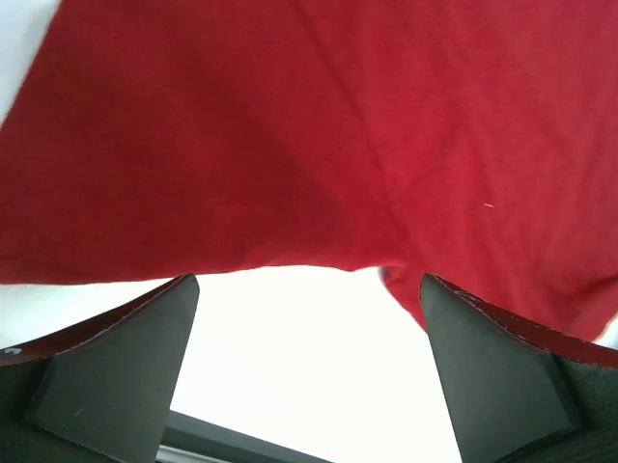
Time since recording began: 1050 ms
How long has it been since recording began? 1050 ms
depth from camera for point (231, 141)
In millimeters, please. 158 mm
How far away does the spot seen at (291, 260) sit from the point where this was shot? In millimeters, please. 185 mm
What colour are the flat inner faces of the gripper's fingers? Dark grey
Looking at this photo, what's the depth of point (313, 41)? In millimeters, please. 157 mm
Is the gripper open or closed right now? The gripper is open.
Relative to the camera, is point (62, 373) nearer than point (134, 167)? yep
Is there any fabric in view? Yes, there is.
